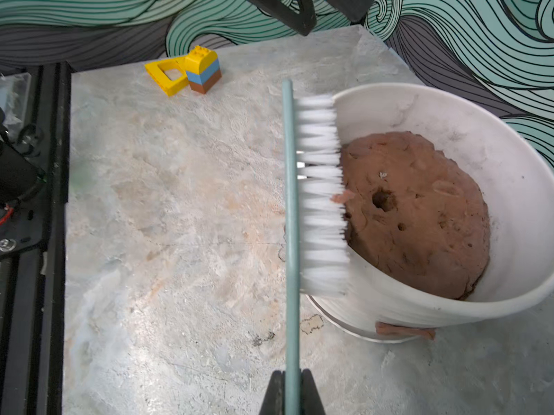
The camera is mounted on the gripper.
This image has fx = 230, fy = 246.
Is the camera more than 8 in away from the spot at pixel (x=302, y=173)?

No

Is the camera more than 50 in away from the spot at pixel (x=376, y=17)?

No

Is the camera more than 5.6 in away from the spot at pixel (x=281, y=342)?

Yes

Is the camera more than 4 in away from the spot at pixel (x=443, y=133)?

Yes

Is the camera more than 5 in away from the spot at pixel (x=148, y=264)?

Yes

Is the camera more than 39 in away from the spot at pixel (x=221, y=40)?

No

